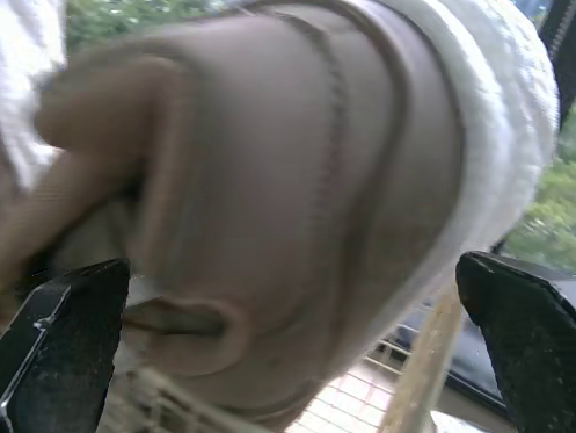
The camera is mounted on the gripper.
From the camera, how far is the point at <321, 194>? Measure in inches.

About 4 inches from the camera.

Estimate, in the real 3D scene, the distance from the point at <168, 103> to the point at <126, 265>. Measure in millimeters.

My estimate is 38 millimeters.

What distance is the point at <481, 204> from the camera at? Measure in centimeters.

The point at <481, 204> sits about 14 centimeters away.

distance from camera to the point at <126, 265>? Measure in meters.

0.10 meters, roughly.

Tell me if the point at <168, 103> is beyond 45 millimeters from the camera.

yes

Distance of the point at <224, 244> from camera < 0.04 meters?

no

